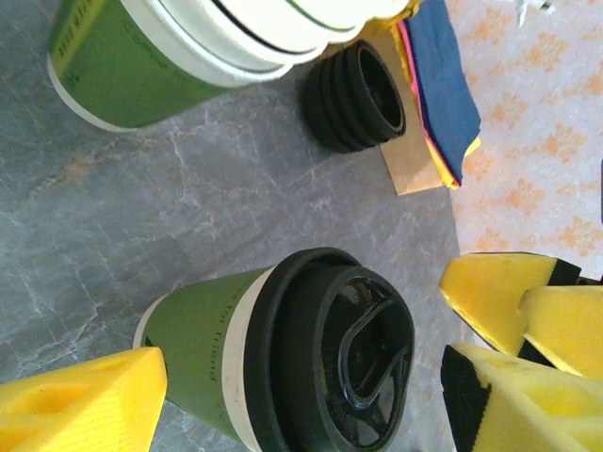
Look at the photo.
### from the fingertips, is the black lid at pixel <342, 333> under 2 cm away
No.

